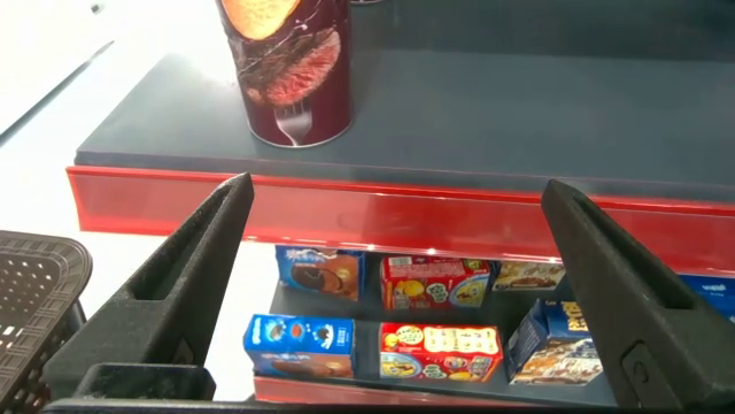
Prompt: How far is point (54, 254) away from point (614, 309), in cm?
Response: 31.6 cm.

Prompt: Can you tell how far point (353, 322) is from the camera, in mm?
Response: 506 mm.

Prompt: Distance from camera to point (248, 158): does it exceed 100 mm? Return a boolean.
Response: True

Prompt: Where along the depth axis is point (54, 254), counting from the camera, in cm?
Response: 25.1 cm.

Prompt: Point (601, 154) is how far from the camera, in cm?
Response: 22.1 cm.

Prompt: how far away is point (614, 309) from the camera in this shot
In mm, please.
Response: 88 mm.

